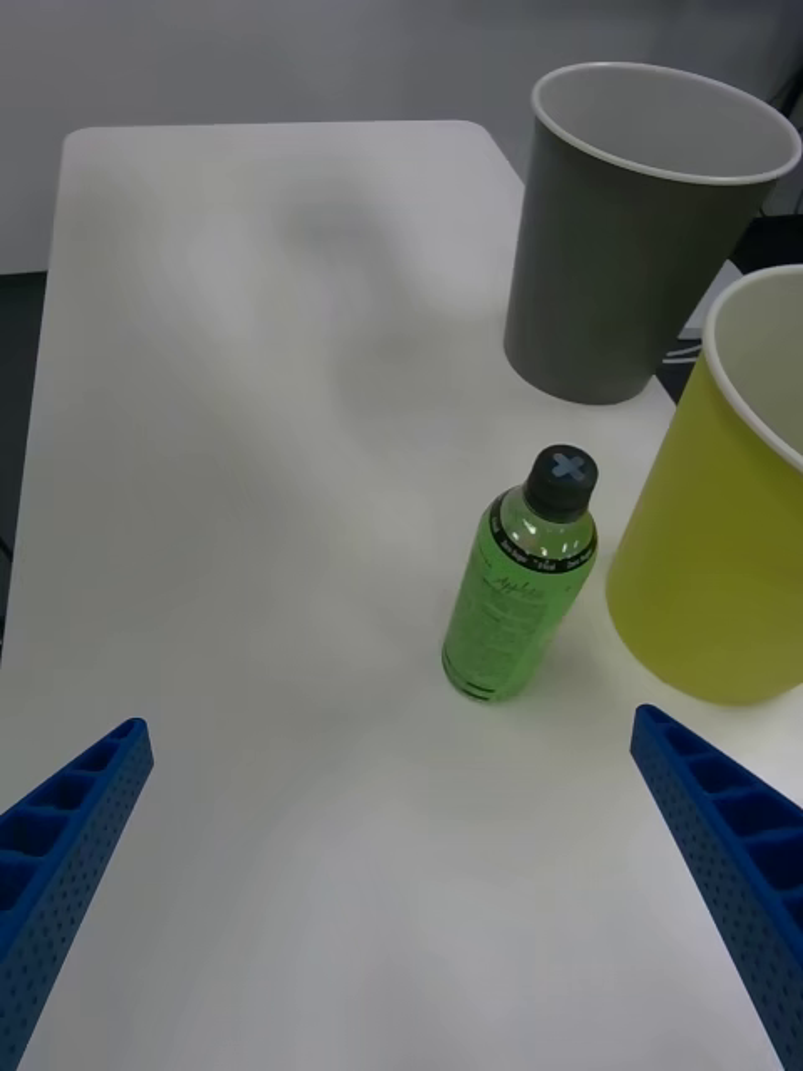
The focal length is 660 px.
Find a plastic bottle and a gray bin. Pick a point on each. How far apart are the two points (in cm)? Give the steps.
Plastic bottle: pixel (521, 586), depth ≈ 33.3 cm
Gray bin: pixel (621, 270), depth ≈ 51.5 cm
Gap in the image plane ≈ 26.3 cm
Depth gap = 51.5 - 33.3 = 18.2 cm
Total distance = √(gap in the image plane² + depth gap²) = √(26.3² + 18.2²) = 32.0 cm
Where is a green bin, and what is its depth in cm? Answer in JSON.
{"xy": [721, 569], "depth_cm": 36.6}
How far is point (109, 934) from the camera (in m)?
0.345
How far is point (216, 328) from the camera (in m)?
0.662
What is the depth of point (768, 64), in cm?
193.1
